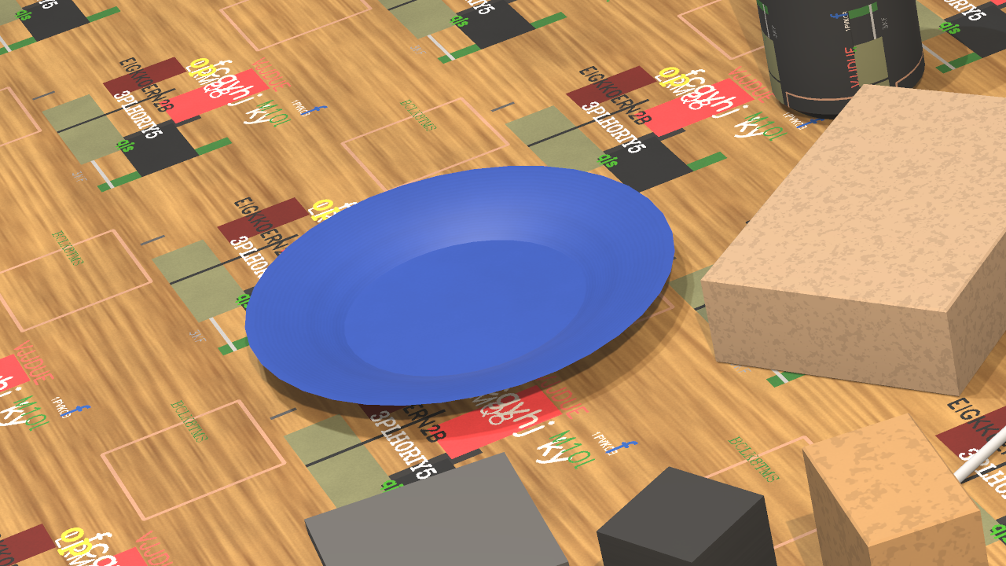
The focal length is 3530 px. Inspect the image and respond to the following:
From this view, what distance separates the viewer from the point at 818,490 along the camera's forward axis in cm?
114.6

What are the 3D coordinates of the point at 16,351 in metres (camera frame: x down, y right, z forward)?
(0.028, -0.200, 1.452)

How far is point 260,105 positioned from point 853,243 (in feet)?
1.21

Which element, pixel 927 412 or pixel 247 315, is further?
pixel 247 315

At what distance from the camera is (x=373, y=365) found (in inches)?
54.43

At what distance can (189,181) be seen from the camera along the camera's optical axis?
60.94 inches

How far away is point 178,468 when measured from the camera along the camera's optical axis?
135.4 centimetres

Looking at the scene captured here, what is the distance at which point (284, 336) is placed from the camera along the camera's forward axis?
1.40m

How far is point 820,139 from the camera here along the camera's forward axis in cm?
139.5

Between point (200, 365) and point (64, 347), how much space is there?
0.222 feet

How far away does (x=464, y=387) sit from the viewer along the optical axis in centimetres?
133.8

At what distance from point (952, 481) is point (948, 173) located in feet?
0.85

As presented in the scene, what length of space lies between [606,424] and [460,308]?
0.11 metres

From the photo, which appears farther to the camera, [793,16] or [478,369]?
[793,16]

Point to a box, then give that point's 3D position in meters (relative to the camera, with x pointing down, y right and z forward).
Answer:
(876,249), at (-0.012, 0.139, 1.318)

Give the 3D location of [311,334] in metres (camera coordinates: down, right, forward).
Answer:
(0.020, -0.076, 1.399)

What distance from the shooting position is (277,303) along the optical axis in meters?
1.42

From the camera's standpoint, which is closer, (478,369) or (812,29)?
(478,369)
